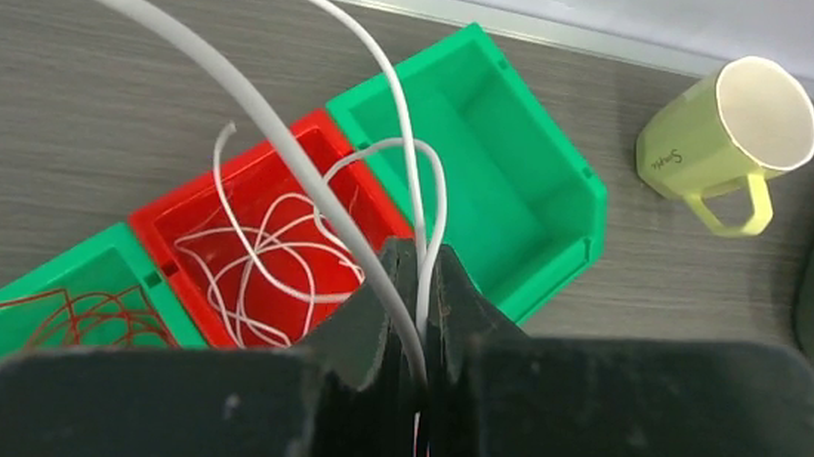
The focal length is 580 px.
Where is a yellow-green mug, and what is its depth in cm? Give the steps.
Location: (730, 141)
Edge pixels: (686, 203), (783, 70)
Size in pixels = √((783 − 686)² + (203 − 70)²) = 165 px
Actual size ≈ 11.3 cm
Depth = focal length × actual size ÷ size in pixels = 580 × 11.3 ÷ 165 = 39.7 cm
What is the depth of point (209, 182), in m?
0.306
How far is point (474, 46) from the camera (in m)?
0.381
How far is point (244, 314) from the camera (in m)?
0.360
